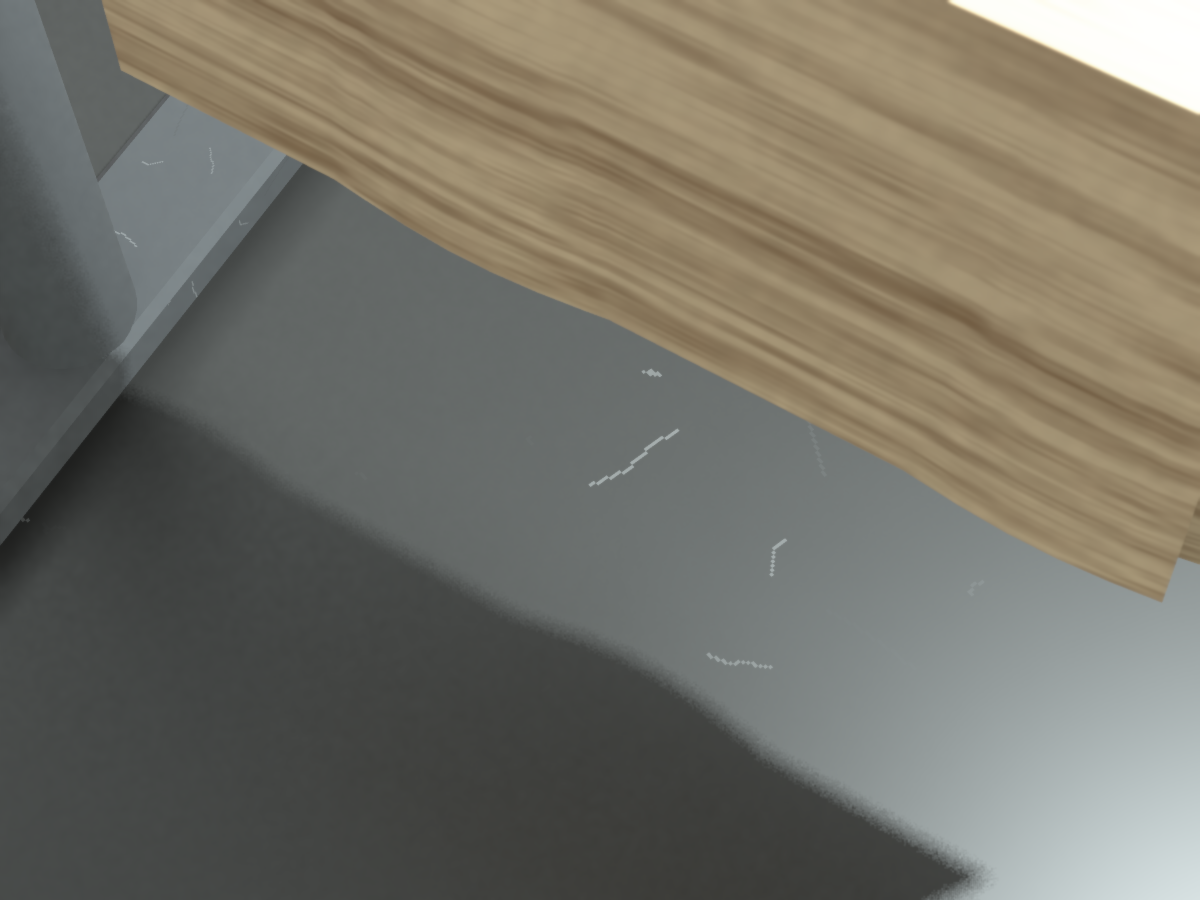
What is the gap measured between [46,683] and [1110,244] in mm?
275

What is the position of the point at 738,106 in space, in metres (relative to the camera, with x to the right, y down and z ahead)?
(0.016, -0.039, 0.308)

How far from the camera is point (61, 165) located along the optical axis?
1.563ft

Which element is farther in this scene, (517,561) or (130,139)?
(130,139)

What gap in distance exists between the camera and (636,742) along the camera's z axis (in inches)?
19.53

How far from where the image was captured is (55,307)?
50.6cm

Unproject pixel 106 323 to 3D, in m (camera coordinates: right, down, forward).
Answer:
(-0.094, -0.024, 0.519)

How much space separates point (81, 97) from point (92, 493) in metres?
0.095

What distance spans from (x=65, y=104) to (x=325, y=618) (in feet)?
0.353

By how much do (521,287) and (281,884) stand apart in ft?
0.431

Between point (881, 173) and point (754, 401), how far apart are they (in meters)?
0.228

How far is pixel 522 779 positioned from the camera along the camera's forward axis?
493mm

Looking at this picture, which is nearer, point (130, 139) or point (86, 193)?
point (86, 193)

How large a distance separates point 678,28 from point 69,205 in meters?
0.210

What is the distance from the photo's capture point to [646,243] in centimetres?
34.3

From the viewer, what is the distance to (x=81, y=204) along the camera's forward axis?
48.9 centimetres

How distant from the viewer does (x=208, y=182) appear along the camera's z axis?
0.545 m

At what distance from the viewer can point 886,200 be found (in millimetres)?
306

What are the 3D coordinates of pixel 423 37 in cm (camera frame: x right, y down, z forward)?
(-2.2, -5.0, 33.3)

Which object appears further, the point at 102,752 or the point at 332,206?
the point at 332,206

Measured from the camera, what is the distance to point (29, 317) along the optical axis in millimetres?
509
